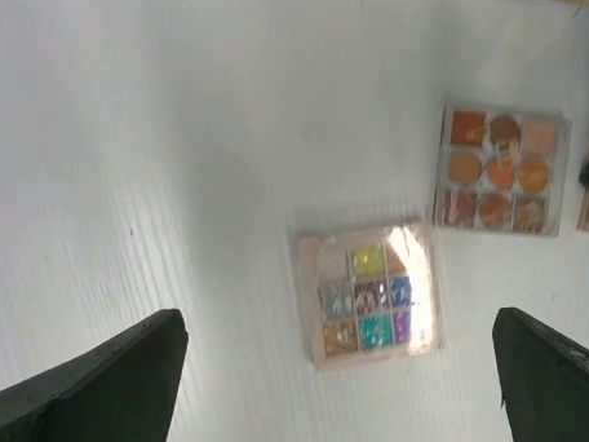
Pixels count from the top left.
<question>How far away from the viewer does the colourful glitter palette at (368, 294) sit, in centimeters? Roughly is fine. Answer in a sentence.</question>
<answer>From where the picture was taken, the colourful glitter palette at (368, 294) is about 29 centimeters away.</answer>
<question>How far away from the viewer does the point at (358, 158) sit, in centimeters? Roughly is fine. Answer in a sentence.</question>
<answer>From where the picture was taken, the point at (358, 158) is about 29 centimeters away.</answer>
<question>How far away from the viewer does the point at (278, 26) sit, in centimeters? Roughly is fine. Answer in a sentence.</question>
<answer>From where the picture was taken, the point at (278, 26) is about 28 centimeters away.</answer>
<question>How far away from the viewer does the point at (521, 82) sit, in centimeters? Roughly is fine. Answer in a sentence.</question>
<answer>From where the picture was taken, the point at (521, 82) is about 30 centimeters away.</answer>
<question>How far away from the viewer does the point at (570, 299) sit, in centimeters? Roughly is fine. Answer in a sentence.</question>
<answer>From where the picture was taken, the point at (570, 299) is about 31 centimeters away.</answer>
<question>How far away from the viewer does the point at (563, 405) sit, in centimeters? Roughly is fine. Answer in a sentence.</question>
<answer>From where the picture was taken, the point at (563, 405) is about 9 centimeters away.</answer>
